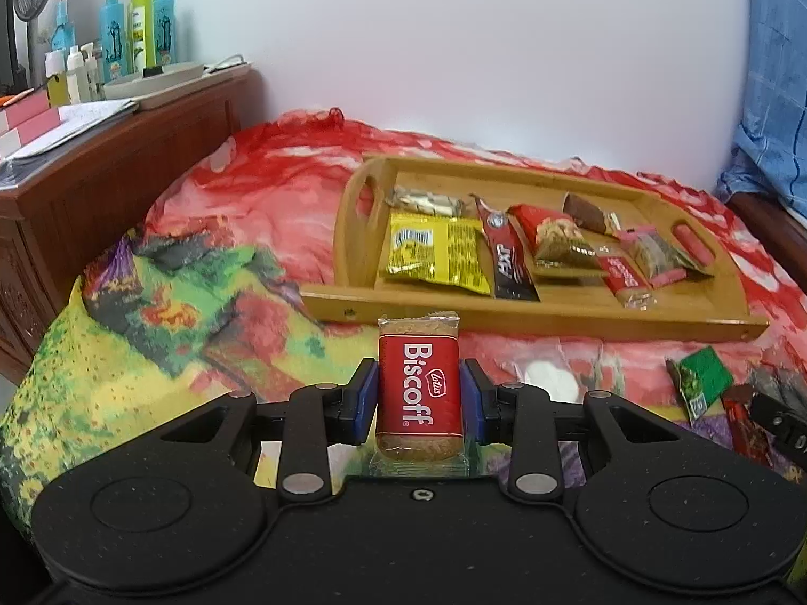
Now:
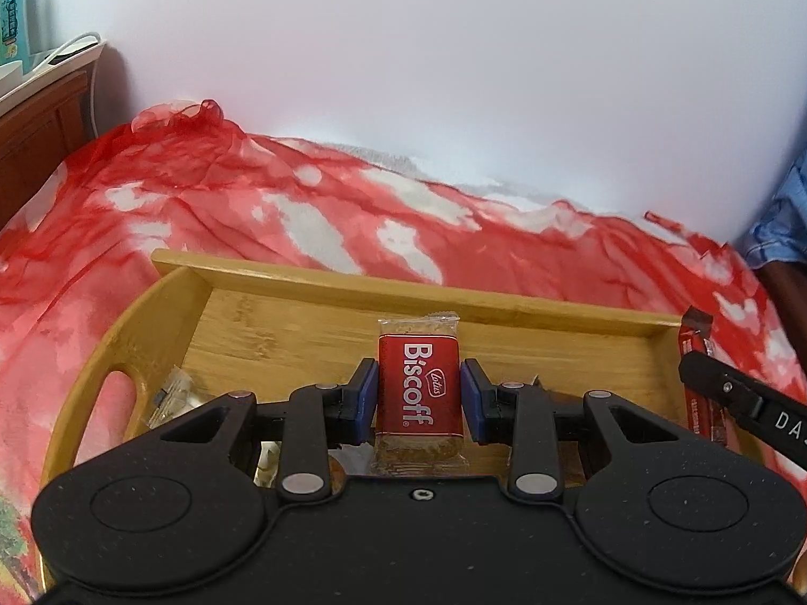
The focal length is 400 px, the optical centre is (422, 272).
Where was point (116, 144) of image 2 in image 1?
[268, 131]
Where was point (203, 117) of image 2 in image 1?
[331, 119]
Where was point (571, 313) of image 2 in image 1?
[582, 182]
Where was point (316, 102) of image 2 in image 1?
[411, 109]
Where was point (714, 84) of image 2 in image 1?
[665, 75]
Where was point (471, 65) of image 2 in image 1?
[509, 82]
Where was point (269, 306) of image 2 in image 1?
[431, 176]
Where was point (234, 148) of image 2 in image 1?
[365, 133]
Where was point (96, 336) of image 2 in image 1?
[327, 189]
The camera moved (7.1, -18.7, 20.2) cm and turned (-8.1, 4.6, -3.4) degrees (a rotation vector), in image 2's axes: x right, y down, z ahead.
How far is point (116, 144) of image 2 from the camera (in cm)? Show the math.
Match in image 1: (268, 131)
Lens distortion: too large to triangulate
Depth ≈ 35.1 cm
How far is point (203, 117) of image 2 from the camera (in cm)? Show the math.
Match in image 1: (331, 119)
Lens distortion: too large to triangulate
Depth ≈ 40.5 cm
